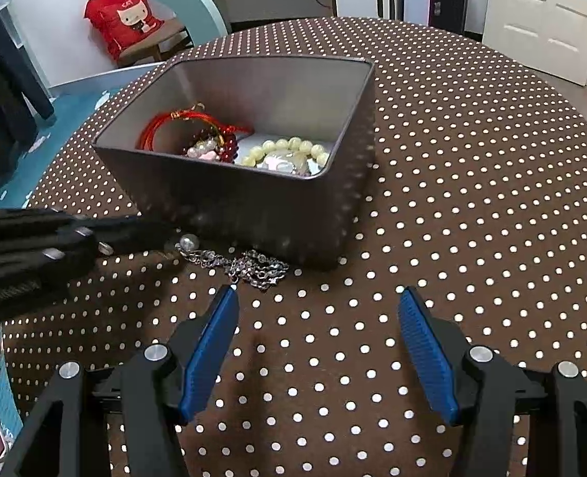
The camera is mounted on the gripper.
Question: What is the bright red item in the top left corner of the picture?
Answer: A red bag with a cartoon figure on it

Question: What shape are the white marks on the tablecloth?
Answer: They are round dots.

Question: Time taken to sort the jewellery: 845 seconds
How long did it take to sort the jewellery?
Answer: Sorting the jewellery took 845 seconds.

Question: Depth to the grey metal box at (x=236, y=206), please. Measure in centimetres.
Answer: approximately 14.2 cm

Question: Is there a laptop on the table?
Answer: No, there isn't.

